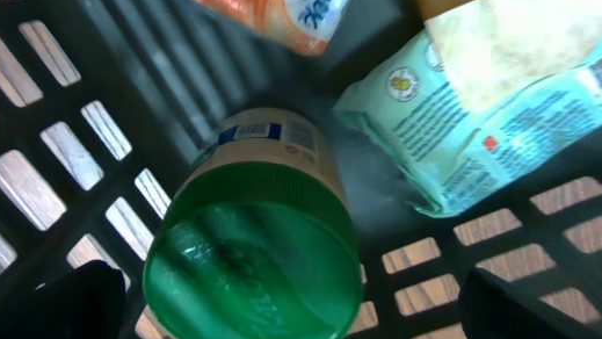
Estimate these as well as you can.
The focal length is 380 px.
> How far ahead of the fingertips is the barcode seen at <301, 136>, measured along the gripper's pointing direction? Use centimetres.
About 5.3 cm along the axis.
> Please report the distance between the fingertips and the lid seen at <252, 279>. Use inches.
It's 0.3 in.
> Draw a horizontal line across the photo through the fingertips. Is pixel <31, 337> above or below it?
In the photo, pixel <31, 337> is below the fingertips.
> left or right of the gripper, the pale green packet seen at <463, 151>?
Hmm, right.
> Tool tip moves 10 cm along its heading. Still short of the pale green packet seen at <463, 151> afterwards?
no
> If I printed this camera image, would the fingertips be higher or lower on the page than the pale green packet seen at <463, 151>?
The fingertips are lower in the camera image.
